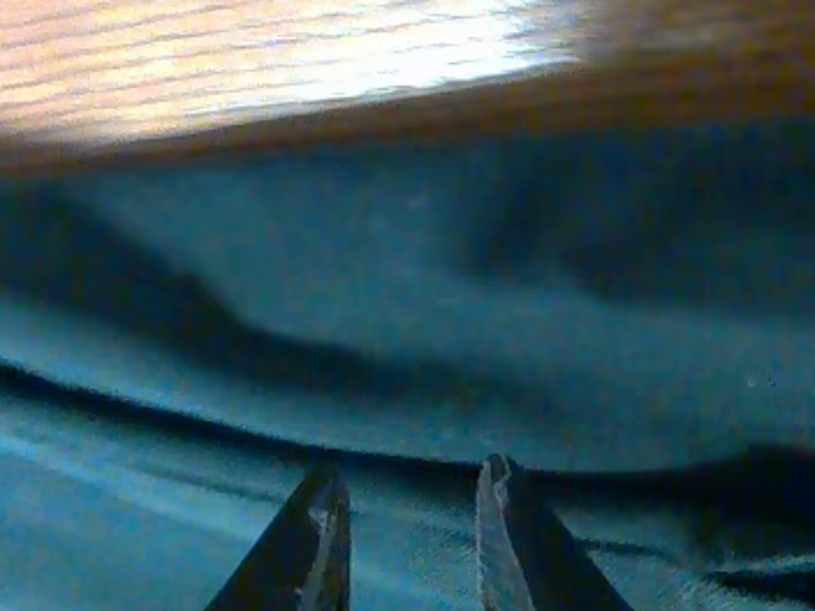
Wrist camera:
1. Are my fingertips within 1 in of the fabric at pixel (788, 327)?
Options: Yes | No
No
